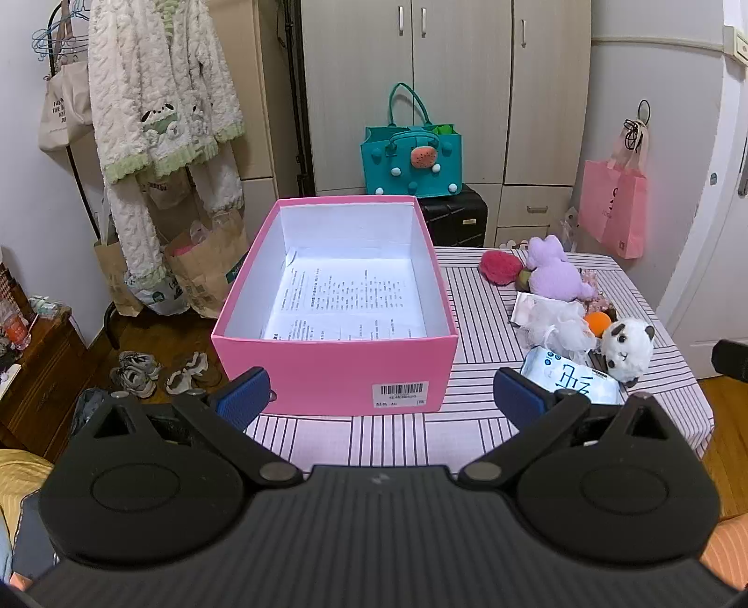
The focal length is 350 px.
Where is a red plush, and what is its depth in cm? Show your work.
Position in the image: (499, 267)
Endpoints: (481, 258), (517, 276)
Size in the image = √((517 − 481)² + (276 − 258)²) = 40 px
Physical size ≈ 6.0 cm
Distance from the camera = focal length × physical size / size in the image = 350 × 6.0 / 40 = 52.5 cm
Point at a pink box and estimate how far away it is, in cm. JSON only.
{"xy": [339, 302], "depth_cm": 46.8}
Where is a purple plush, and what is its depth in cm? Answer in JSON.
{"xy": [554, 277], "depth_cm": 42.4}
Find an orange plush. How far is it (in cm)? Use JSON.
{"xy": [598, 322], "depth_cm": 37.8}
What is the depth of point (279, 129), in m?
1.21
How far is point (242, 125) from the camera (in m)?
1.02
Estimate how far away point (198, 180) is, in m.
1.09
